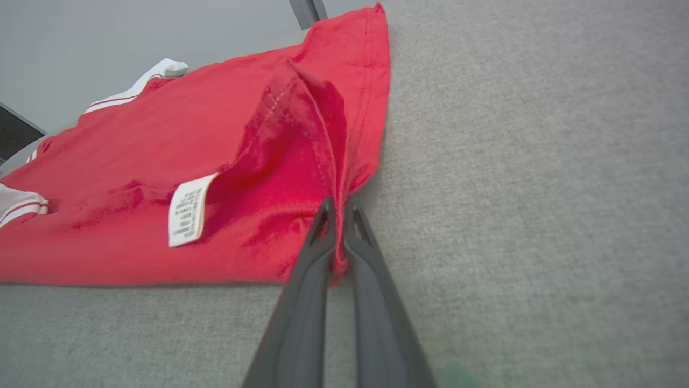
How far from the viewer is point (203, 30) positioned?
567 mm

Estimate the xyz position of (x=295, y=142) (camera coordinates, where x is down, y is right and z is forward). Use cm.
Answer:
(-2.2, -2.1, 11.7)

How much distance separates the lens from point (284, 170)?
0.412 ft

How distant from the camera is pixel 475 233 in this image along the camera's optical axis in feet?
0.346

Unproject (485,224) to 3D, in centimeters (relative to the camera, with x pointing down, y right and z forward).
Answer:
(1.4, 5.8, 10.6)

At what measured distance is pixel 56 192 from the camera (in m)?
0.214

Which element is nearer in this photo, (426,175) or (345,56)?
(426,175)

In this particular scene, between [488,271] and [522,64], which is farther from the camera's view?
[522,64]

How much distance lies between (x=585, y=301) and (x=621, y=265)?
19 millimetres

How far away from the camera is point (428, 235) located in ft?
0.363

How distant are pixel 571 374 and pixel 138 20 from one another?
823 mm

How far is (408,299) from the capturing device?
100 mm

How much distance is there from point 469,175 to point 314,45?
171mm

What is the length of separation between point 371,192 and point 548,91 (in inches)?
4.20

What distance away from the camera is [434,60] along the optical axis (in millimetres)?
174

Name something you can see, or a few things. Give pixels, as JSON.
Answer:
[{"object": "red cloth", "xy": [301, 140]}]

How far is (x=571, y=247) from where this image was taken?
93mm

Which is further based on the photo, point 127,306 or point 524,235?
point 127,306
